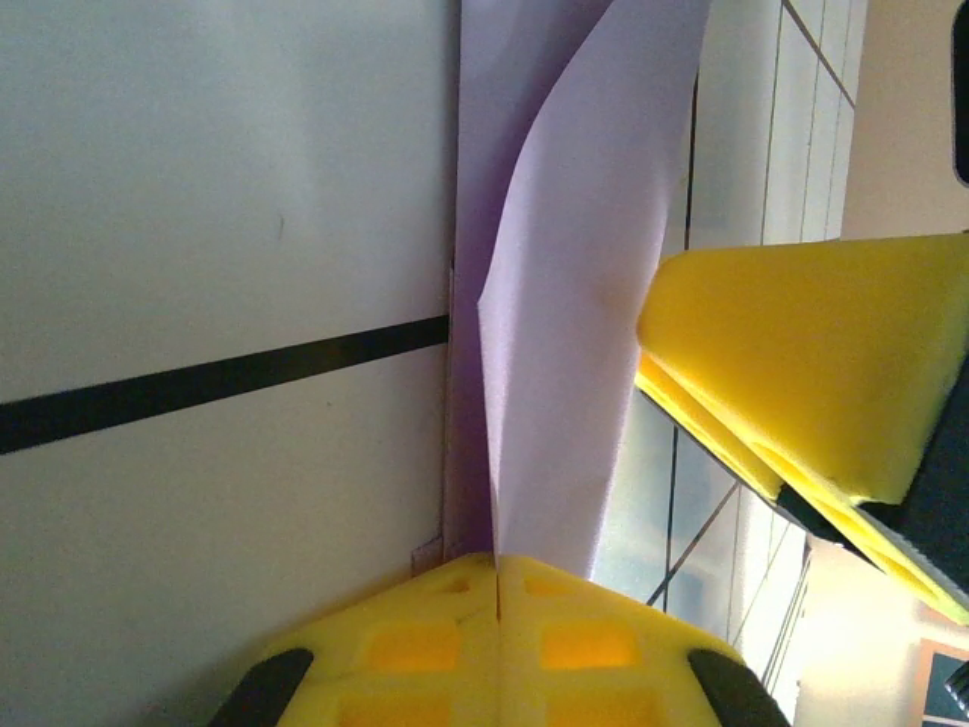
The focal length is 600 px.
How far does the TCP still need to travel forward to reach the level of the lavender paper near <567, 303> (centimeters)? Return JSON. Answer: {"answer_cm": 3}
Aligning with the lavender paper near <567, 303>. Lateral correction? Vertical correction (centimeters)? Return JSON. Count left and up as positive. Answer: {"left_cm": -1, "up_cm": 4}
